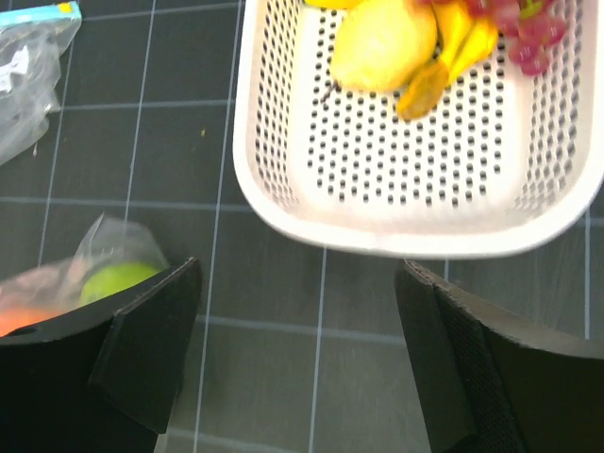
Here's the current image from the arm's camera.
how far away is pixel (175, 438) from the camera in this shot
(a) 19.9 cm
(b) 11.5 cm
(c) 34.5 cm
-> (c) 34.5 cm
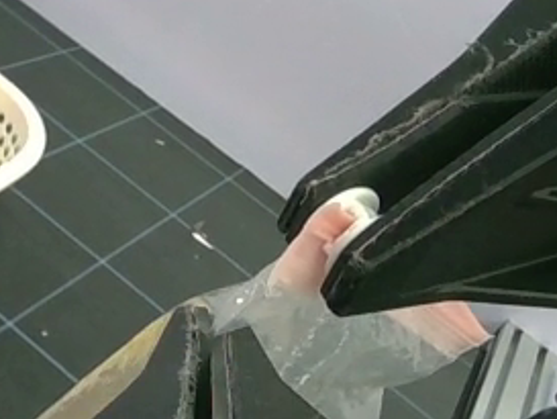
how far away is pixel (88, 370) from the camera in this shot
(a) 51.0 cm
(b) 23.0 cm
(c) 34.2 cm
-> (a) 51.0 cm
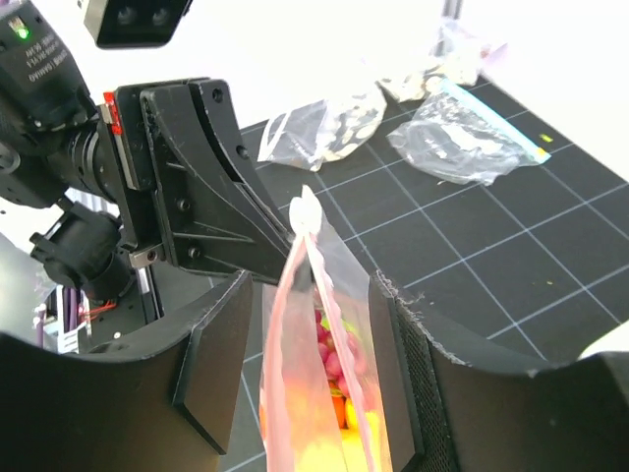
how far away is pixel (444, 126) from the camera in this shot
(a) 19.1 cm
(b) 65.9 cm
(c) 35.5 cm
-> (b) 65.9 cm
